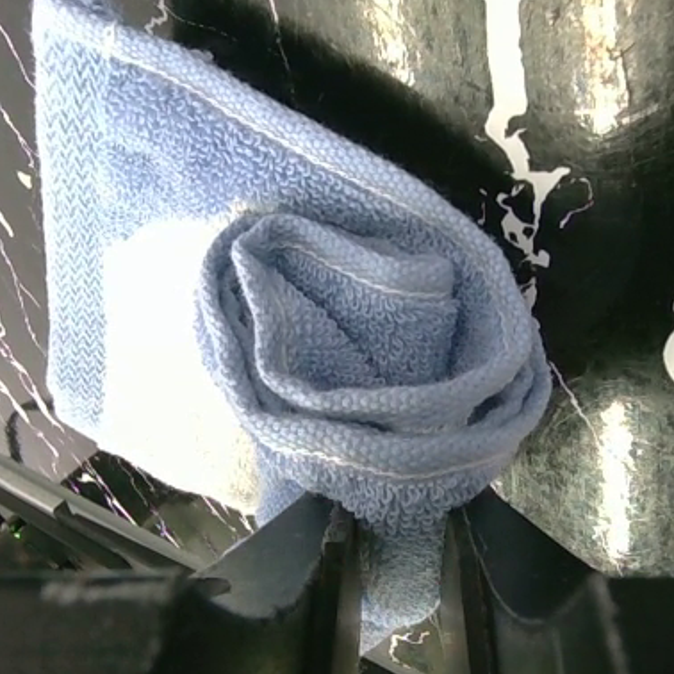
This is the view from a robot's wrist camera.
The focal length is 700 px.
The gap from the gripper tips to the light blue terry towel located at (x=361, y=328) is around 4.4 centimeters.
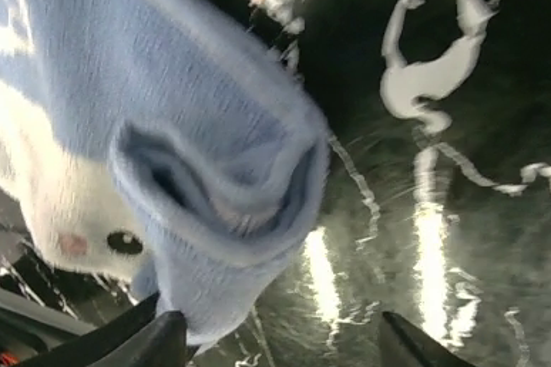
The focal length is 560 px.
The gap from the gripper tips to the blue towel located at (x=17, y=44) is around 11.0 centimeters.
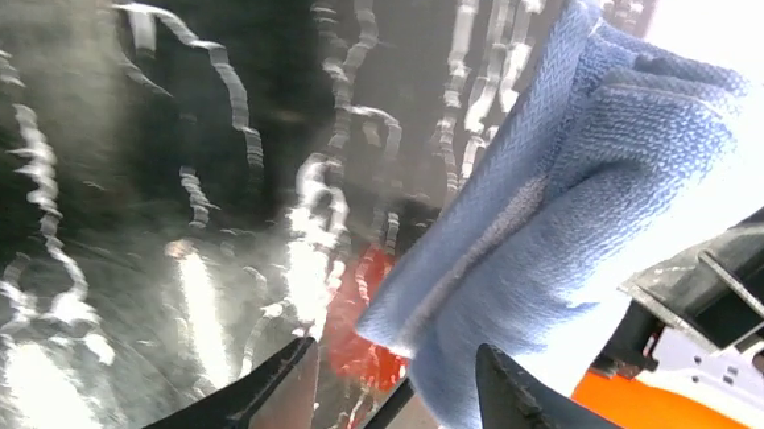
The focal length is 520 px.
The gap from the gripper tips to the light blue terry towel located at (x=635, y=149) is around 8.2 centimeters.
